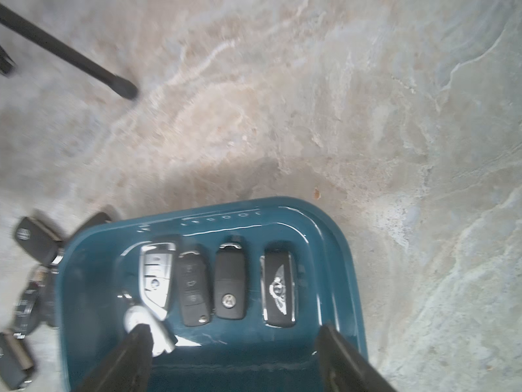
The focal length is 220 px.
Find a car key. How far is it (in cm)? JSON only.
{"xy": [229, 287], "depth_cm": 21.7}
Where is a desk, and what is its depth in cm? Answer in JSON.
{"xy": [368, 102], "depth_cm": 22.1}
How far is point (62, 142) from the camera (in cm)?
28.6
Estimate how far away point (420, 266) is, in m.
0.205
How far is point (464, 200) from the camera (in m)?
0.202
